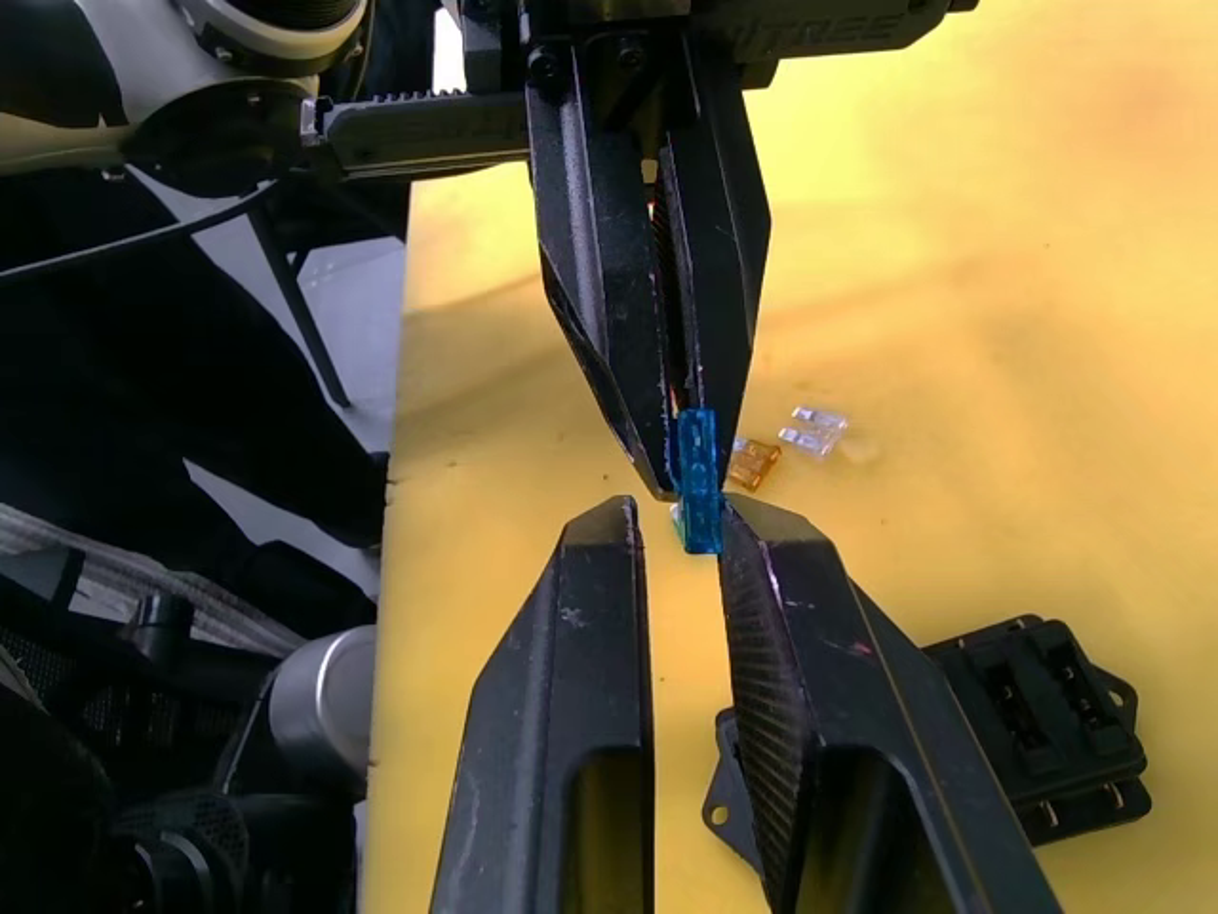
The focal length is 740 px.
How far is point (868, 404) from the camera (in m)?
0.248
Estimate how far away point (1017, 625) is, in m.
0.185
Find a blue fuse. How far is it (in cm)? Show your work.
Pixel: (699, 475)
Edges: (694, 408), (699, 554)
Size in pixels = sqrt((699 - 694)**2 + (554 - 408)**2) = 146 px
Real size ~ 1.9 cm
Depth = focal length * real size / size in pixels = 740 * 1.9 / 146 = 9.6 cm
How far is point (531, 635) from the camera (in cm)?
6.9
